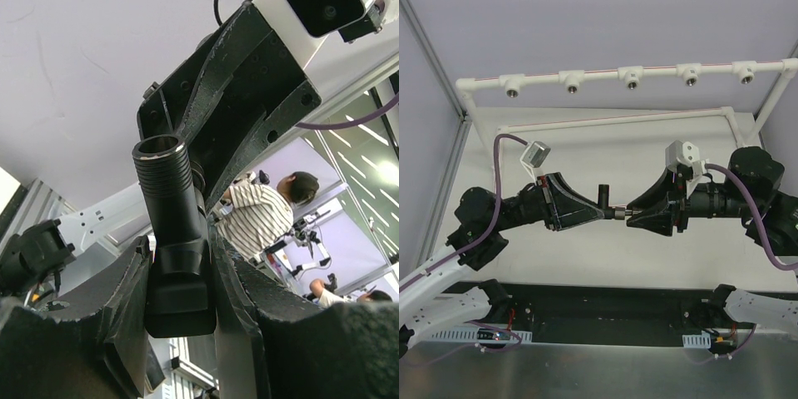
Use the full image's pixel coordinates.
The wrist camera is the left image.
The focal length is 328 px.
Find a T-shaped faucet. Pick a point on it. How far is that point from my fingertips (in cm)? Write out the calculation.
Where the fingertips would meet: pixel (182, 243), depth ≈ 14.9 cm
T-shaped faucet: pixel (168, 192), depth ≈ 12.9 cm
Forward = object depth - fingertip depth = 12.9 - 14.9 = -2.0 cm
Right of the fingertips ≈ -0.6 cm
Down from the fingertips ≈ -2.2 cm
Distance = √(forward² + right² + down²) = √((-2.0)² + (-0.6)² + (-2.2)²) = 3.0 cm
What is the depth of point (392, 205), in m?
4.387
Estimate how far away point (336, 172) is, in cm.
296.0
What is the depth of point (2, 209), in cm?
65.7
